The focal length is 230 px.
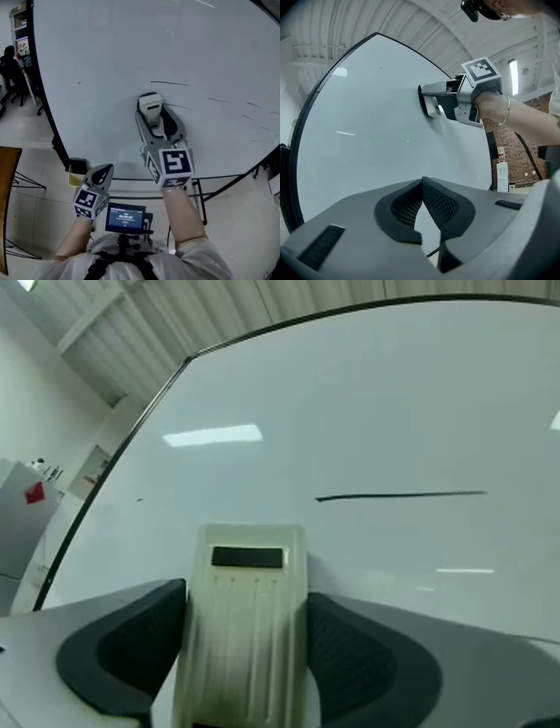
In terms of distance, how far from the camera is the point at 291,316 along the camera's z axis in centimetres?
115.3

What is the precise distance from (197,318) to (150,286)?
424 millimetres

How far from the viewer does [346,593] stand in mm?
110

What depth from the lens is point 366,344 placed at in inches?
7.73

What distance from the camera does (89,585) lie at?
6.66 inches

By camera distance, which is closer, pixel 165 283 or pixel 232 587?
pixel 232 587

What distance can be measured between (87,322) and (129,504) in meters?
2.251

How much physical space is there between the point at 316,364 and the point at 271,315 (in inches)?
56.27

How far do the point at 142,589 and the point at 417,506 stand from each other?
0.137m

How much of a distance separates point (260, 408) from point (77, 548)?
0.850ft

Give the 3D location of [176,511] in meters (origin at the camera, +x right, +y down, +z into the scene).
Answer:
(-0.085, 0.007, 0.175)

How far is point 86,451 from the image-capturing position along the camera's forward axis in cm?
175.6

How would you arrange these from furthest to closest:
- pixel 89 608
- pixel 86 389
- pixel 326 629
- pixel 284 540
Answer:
pixel 86 389, pixel 284 540, pixel 326 629, pixel 89 608

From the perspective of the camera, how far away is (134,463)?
0.786ft

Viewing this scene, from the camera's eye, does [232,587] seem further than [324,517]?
No

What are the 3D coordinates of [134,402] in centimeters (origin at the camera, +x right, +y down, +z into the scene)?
(-171.9, -119.2, 219.3)

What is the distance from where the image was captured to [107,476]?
0.822 feet

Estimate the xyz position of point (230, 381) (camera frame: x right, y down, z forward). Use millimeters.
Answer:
(-60, -152, 251)

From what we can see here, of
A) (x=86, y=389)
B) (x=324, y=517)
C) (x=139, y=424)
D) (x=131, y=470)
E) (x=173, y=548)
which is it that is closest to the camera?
(x=324, y=517)

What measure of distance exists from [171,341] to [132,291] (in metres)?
0.498

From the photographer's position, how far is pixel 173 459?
212mm

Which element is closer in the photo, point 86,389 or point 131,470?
point 131,470

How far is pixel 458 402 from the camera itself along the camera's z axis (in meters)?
0.133
